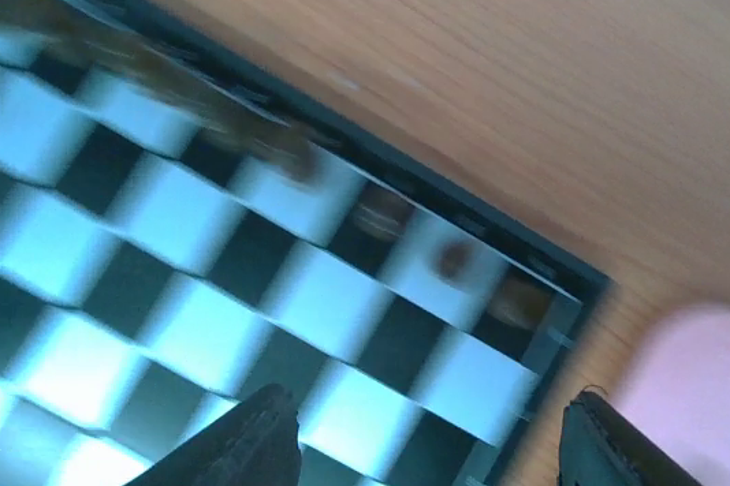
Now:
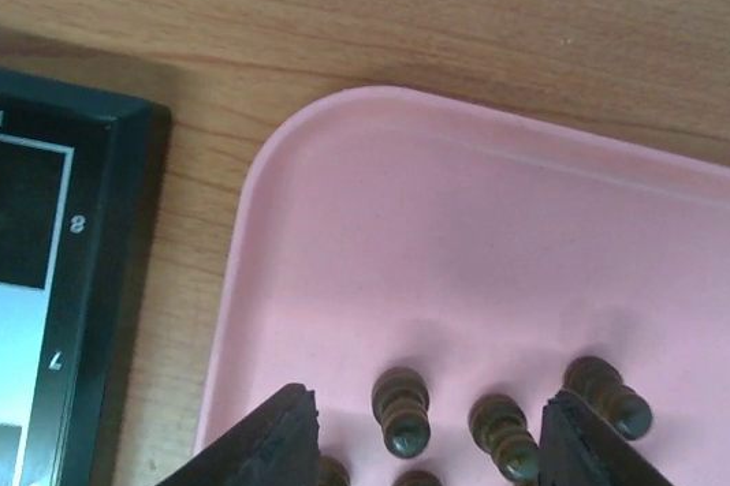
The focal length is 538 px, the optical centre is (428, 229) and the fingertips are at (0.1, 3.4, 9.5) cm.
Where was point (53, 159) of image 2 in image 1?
[571, 305]
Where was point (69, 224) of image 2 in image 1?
[563, 341]
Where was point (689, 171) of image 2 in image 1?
out of view
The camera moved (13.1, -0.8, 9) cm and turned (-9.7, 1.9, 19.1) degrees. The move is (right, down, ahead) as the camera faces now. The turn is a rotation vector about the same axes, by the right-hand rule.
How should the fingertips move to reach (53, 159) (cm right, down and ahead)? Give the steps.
Match in image 1: (571, 305)
Lens distortion: small
With the camera's turn undone = (571, 305) rotated by (9.7, -1.9, -19.1) degrees = (554, 167)
Shift in x = 554 - 53 = 501 px
Pixels from centre = 554 - 428 = 126 px
Depth = (focal length * move right - pixels from centre * move ahead) / shift = (538 * 13.1 - 126 * 9) / 501 = (7047.8 - 1134) / 501 = 5913.8 / 501 = 11.8 cm
Right of the camera = (x - centre x) * depth / focal length = (53 - 428) * 11.8 / 538 = -8.2 cm
Down from the camera = (y - centre y) * depth / focal length = (159 - 229) * 11.8 / 538 = -1.5 cm
Offset = (right, down, depth) - fingertips = (-8.2, -1.5, 11.8) - (0.1, 3.4, 9.5) = (-8.3, -4.9, 2.3) cm
If I closed now, would that point be between the fingertips? no
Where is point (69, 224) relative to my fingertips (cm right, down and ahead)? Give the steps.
Match in image 1: (563, 341)
Lens distortion: small
With the camera's turn undone = (563, 341) rotated by (9.7, -1.9, -19.1) degrees = (556, 203)
Shift in x = 556 - 69 = 487 px
Pixels from centre = 556 - 428 = 128 px
Depth = (focal length * move right - pixels from centre * move ahead) / shift = (538 * 13.1 - 128 * 9) / 487 = (7047.8 - 1152) / 487 = 5895.8 / 487 = 12.1 cm
Right of the camera = (x - centre x) * depth / focal length = (69 - 428) * 12.1 / 538 = -8.1 cm
Down from the camera = (y - centre y) * depth / focal length = (224 - 229) * 12.1 / 538 = -0.1 cm
Offset = (right, down, depth) - fingertips = (-8.1, -0.1, 12.1) - (0.1, 3.4, 9.5) = (-8.2, -3.5, 2.6) cm
If I closed now, would that point be between the fingertips? no
